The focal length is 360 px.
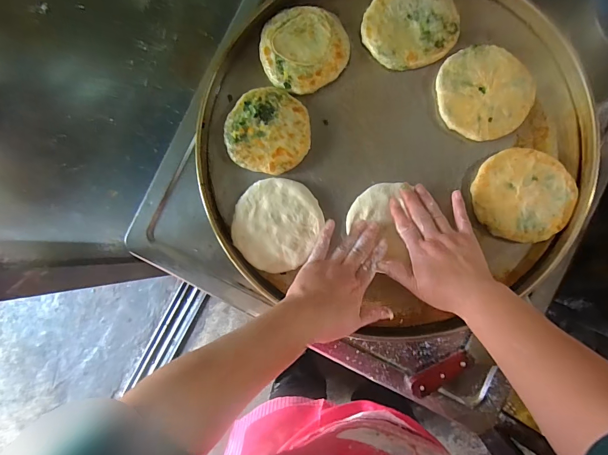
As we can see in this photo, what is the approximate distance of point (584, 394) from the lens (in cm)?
29.5

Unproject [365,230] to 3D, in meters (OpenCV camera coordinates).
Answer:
(0.081, 0.004, 0.481)

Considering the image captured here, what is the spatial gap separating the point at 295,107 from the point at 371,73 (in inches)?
4.90

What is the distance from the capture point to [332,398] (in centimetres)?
114.8

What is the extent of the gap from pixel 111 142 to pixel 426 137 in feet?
1.492

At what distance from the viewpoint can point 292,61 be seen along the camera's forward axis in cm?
50.8

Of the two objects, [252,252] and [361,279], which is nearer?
[361,279]

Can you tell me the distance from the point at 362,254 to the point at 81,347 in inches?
49.16

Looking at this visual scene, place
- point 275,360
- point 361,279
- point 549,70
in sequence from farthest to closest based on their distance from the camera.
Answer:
point 549,70 > point 361,279 > point 275,360

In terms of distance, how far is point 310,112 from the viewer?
52.6cm

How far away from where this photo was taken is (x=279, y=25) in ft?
1.709

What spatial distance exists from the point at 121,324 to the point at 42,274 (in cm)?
85.6

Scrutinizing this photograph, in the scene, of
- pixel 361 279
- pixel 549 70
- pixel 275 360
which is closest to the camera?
pixel 275 360

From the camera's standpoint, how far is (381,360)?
526mm

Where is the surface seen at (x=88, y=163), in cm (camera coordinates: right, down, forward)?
(-30.3, -9.0, 51.0)

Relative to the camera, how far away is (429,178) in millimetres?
504

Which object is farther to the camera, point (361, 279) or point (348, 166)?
point (348, 166)

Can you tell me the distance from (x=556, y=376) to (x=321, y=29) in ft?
1.624

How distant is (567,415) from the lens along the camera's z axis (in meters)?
0.304

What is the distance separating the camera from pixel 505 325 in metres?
0.365

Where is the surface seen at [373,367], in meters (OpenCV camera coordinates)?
(0.101, 0.204, 0.527)

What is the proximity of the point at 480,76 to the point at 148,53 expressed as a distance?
0.457 metres

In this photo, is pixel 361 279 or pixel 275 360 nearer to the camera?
pixel 275 360
